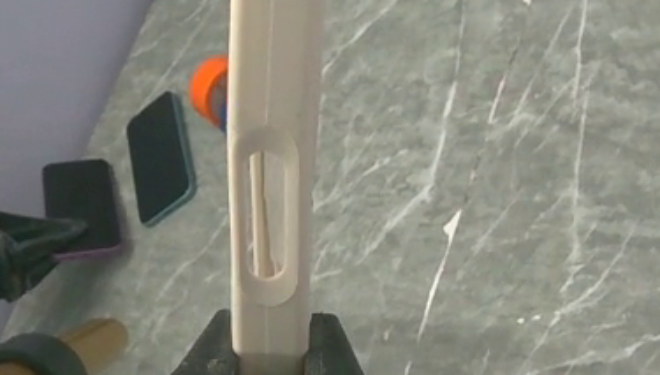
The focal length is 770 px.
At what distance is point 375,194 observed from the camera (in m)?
0.606

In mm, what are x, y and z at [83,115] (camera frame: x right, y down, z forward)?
(-299, -87, 921)

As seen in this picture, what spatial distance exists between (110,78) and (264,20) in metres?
0.893

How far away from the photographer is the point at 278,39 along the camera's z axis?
0.336 ft

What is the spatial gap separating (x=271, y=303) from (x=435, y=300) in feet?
1.424

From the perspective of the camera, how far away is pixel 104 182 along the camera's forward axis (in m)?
0.806

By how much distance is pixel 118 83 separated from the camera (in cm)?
90.0

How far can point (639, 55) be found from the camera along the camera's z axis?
1.729 feet

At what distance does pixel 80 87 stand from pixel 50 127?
0.063 m

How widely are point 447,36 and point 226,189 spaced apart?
0.242 metres

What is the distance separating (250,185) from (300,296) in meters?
0.018

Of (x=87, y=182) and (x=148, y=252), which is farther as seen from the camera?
(x=87, y=182)

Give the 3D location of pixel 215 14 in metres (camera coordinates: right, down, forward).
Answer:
(-0.126, -0.188, 0.844)

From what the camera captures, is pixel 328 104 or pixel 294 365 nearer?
pixel 294 365

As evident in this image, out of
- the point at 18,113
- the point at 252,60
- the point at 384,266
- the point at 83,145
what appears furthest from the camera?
the point at 83,145

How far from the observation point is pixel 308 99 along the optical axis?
0.105 metres

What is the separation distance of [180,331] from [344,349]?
572 millimetres

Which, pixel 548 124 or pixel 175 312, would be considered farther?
pixel 175 312

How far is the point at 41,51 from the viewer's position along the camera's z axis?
874 mm

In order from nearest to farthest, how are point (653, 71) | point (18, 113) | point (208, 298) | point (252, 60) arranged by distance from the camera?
point (252, 60) < point (653, 71) < point (208, 298) < point (18, 113)

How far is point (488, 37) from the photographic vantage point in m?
0.610

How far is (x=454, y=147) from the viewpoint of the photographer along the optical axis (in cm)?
58.1

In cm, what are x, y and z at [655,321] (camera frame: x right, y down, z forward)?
(18.9, 7.8, 44.5)
